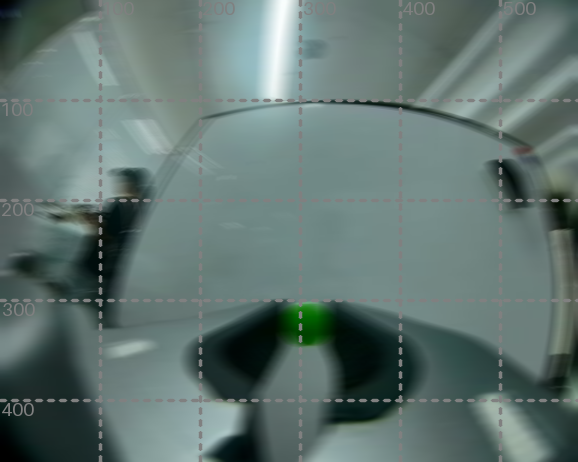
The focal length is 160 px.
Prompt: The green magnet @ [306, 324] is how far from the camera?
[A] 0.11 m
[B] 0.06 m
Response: A

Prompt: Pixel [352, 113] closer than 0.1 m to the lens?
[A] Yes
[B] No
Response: B

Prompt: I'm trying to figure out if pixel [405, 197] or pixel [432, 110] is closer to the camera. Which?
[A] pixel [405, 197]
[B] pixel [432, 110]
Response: A

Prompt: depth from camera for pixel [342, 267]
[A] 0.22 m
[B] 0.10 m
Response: A

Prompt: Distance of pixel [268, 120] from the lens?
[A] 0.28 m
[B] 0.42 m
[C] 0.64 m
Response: B

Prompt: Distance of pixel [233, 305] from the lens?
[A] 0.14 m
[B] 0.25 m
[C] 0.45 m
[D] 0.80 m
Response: B

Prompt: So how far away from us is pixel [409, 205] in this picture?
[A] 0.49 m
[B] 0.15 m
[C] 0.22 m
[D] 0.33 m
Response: C

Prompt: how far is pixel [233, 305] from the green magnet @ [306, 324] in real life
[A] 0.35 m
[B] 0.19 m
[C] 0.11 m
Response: B

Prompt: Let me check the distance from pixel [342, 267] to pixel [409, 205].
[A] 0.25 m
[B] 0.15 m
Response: B

